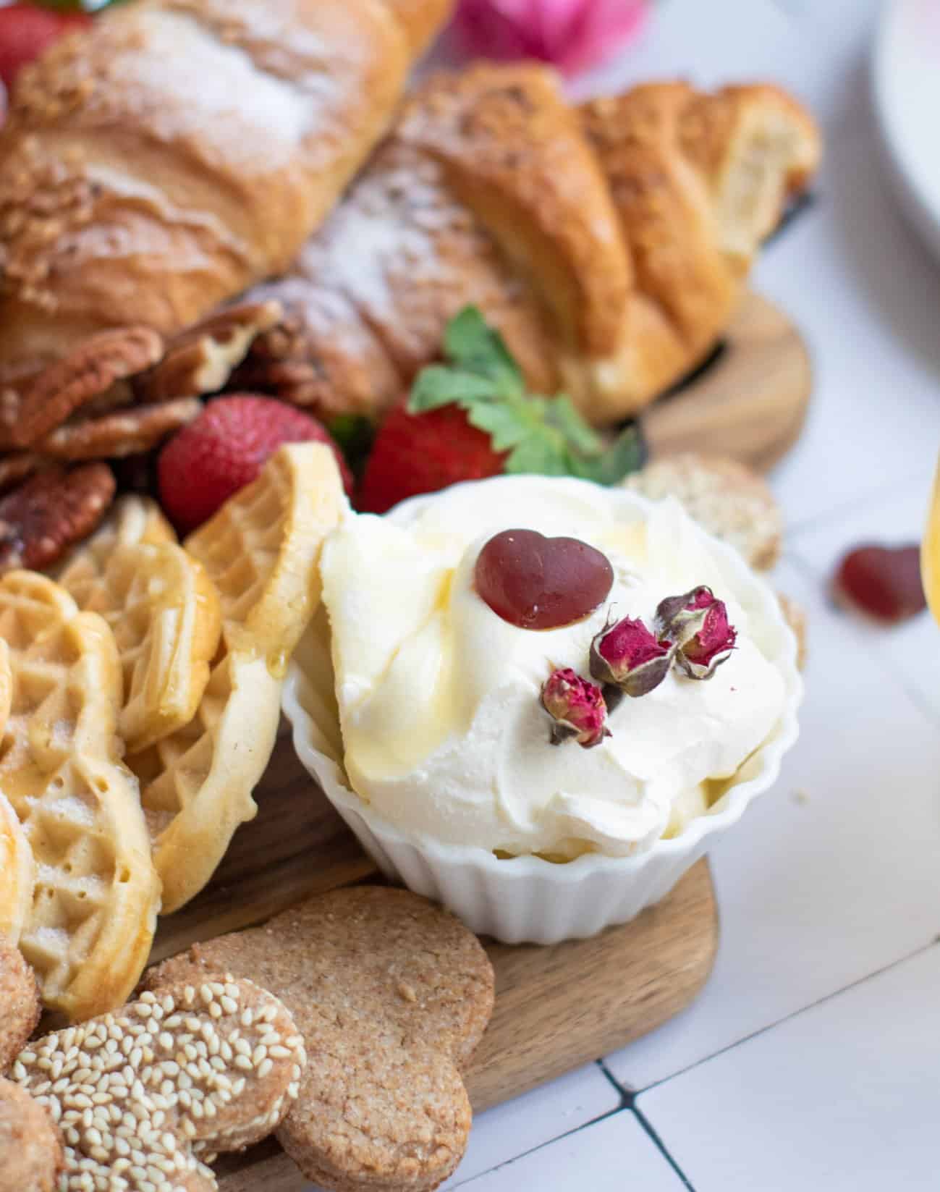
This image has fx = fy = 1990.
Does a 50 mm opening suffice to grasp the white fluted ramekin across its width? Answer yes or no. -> No.
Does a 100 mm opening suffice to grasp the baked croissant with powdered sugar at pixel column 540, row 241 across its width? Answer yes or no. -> Yes.
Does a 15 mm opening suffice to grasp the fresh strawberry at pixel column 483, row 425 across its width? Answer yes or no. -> No.
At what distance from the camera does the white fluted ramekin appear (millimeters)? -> 305
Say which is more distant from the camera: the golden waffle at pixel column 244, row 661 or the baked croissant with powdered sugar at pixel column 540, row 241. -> baked croissant with powdered sugar
